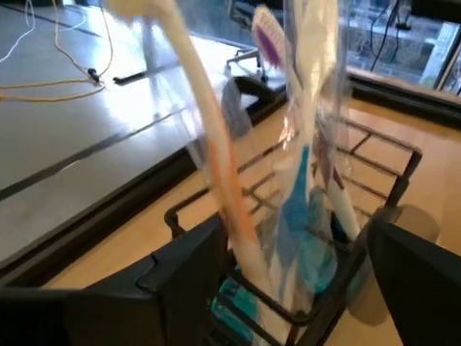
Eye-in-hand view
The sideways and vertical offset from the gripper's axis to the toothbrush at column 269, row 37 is 9 mm left and 68 mm up.
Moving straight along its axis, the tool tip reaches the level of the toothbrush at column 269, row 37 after 78 mm.
